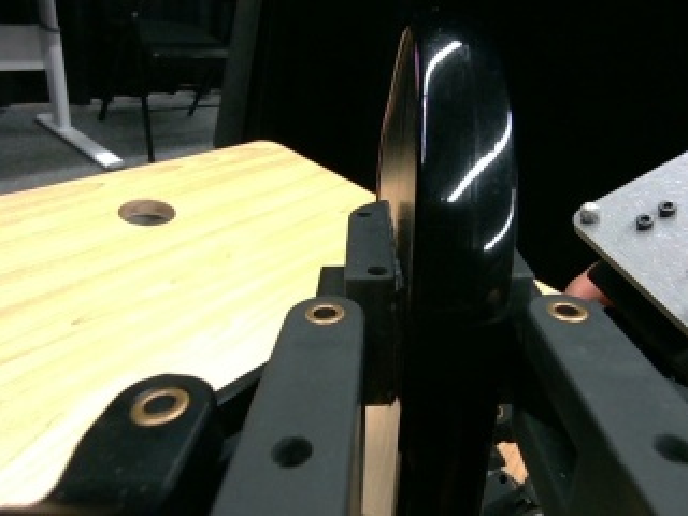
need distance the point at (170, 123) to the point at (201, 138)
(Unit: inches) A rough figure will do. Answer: 8 inches.
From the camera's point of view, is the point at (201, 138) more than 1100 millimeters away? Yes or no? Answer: Yes.
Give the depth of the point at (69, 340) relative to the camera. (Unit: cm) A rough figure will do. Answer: 32 centimeters.
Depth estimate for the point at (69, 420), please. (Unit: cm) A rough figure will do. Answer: 28 centimeters.
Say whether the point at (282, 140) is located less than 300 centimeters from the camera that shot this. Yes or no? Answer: Yes.
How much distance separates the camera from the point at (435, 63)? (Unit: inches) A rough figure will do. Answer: 3 inches.
